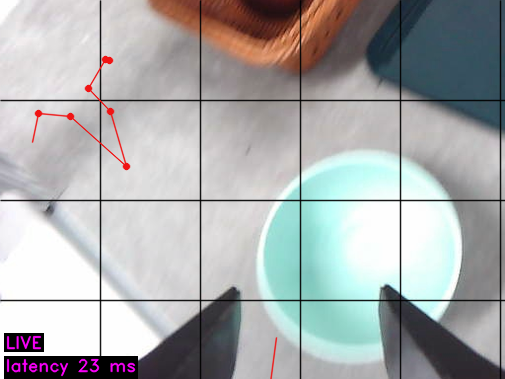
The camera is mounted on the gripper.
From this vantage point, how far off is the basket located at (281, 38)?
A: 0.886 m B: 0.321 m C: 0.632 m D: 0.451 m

B: 0.321 m

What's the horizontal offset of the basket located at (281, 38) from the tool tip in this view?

left 0.019 m

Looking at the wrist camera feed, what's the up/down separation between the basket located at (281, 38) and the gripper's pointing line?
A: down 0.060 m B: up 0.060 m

B: up 0.060 m

